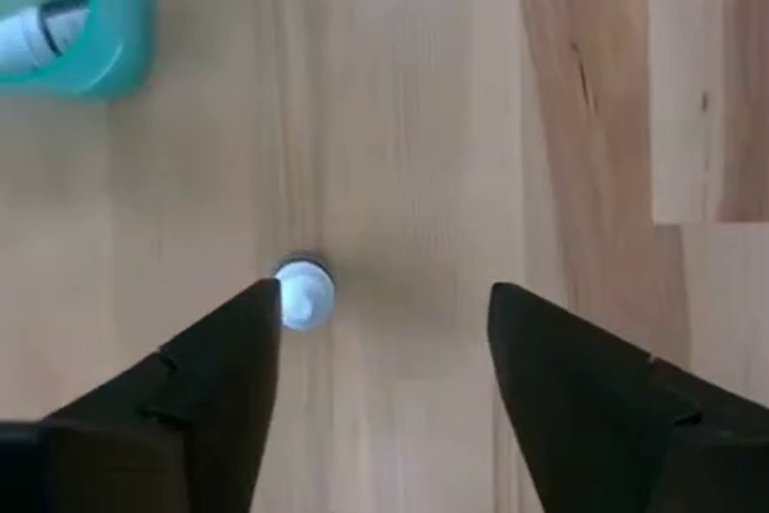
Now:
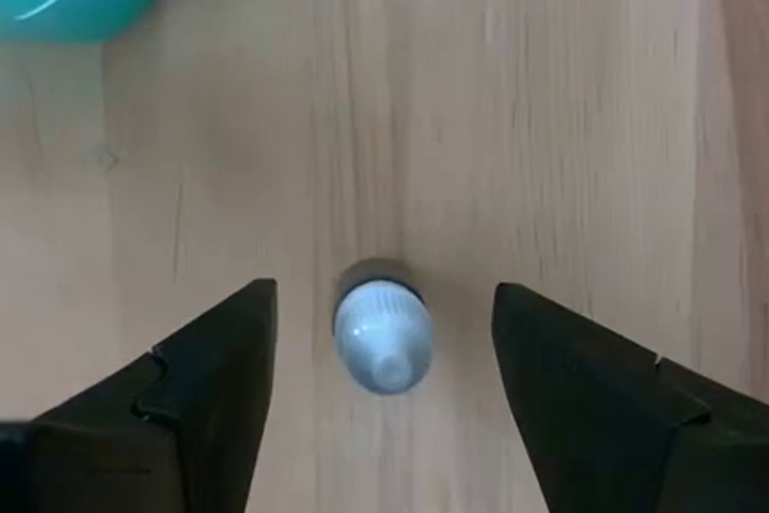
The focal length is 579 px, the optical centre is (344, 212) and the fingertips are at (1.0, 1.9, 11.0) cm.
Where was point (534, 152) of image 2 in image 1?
[413, 175]
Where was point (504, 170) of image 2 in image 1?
[392, 187]
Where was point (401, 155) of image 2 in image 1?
[320, 178]
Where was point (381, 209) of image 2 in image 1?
[306, 216]
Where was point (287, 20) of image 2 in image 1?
[241, 84]
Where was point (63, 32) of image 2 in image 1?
[85, 98]
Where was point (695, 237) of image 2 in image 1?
[525, 235]
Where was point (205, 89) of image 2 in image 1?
[182, 134]
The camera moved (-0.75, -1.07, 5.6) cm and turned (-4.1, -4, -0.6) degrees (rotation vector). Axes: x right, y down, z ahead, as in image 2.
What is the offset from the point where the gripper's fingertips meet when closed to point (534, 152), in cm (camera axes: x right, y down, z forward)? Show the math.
In image 1: (413, 175)
Lens distortion: small
Corrected for the turn = (413, 175) rotated by (4.1, 4, 0.6) degrees = (456, 133)
Parallax in x = 456 - 534 = -78 px
Pixels from centre = 456 - 344 = 112 px
Depth = (focal length * move right - pixels from centre * move ahead) / parallax = (579 * (-0.75) - 112 * 5.6) / (-78) = (-434.25 - 627.2) / (-78) = -1061.45 / (-78) = 13.6 cm
Right of the camera = (x - centre x) * depth / focal length = (534 - 344) * 13.6 / 579 = 4.5 cm
Down from the camera = (y - centre y) * depth / focal length = (152 - 212) * 13.6 / 579 = -1.4 cm
Offset = (right, down, depth) - fingertips = (4.5, -1.4, 13.6) - (1.0, 1.9, 11.0) = (3.5, -3.3, 2.6) cm
Between the fingers? no
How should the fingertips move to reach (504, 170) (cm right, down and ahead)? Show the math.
In image 1: (392, 187)
Lens distortion: small
Corrected for the turn = (392, 187) rotated by (4.1, 4, 0.6) degrees = (434, 146)
Parallax in x = 434 - 504 = -70 px
Pixels from centre = 434 - 344 = 90 px
Depth = (focal length * move right - pixels from centre * move ahead) / parallax = (579 * (-0.75) - 90 * 5.6) / (-70) = (-434.25 - 504) / (-70) = -938.25 / (-70) = 13.4 cm
Right of the camera = (x - centre x) * depth / focal length = (504 - 344) * 13.4 / 579 = 3.7 cm
Down from the camera = (y - centre y) * depth / focal length = (170 - 212) * 13.4 / 579 = -1.0 cm
Offset = (right, down, depth) - fingertips = (3.7, -1.0, 13.4) - (1.0, 1.9, 11.0) = (2.7, -2.9, 2.4) cm
Between the fingers? no
